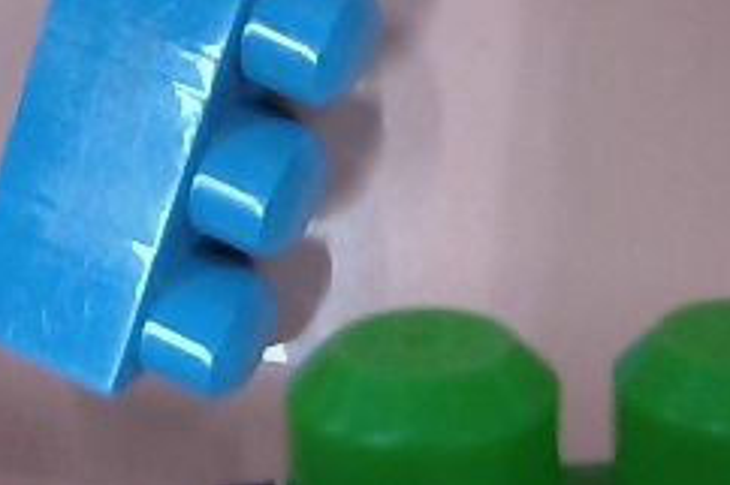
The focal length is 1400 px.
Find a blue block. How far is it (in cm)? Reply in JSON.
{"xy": [158, 167], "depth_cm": 26.5}
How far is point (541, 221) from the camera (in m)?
0.28
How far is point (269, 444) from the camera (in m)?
0.30
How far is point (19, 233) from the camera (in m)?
0.27
